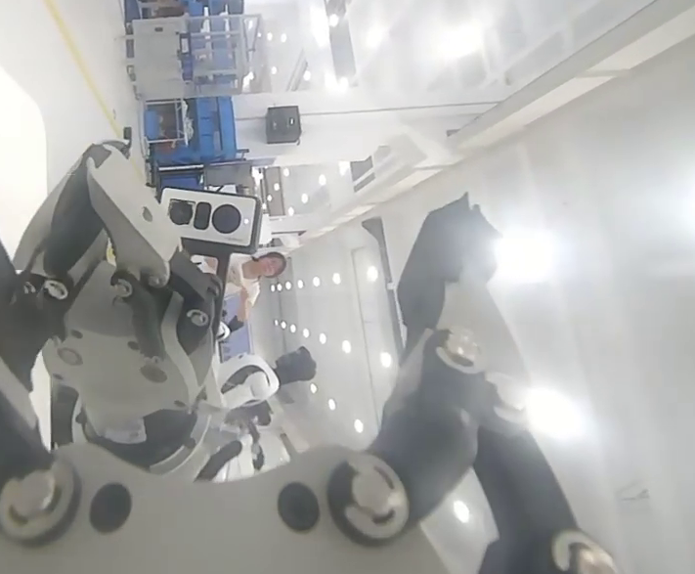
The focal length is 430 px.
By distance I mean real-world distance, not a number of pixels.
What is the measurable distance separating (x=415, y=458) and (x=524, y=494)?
22 millimetres

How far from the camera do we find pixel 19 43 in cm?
171.8

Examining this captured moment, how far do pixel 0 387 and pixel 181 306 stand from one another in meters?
0.097

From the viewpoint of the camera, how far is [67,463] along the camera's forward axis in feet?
0.196

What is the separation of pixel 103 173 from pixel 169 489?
0.101m

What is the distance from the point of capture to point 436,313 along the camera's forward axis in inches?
4.06

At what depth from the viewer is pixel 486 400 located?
9.4 centimetres

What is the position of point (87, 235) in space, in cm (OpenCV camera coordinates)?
(-9.0, -1.7, 13.5)

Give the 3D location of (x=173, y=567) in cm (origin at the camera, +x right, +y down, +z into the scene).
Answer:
(-2.2, 3.4, 5.8)

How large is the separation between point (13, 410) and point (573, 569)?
0.088 meters

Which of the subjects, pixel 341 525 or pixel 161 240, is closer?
pixel 341 525

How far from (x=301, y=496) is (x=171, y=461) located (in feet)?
0.601

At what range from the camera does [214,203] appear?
25.0 centimetres

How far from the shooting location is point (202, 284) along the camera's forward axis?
6.44 inches

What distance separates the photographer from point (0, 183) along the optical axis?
1.439ft

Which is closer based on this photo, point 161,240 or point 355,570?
point 355,570

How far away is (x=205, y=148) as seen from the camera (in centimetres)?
534.2

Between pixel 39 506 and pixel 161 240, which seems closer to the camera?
pixel 39 506

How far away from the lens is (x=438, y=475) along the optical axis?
8.0 centimetres

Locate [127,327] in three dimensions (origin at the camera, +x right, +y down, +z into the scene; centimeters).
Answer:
(-8.4, 1.6, 15.8)

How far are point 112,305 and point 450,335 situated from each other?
0.395ft
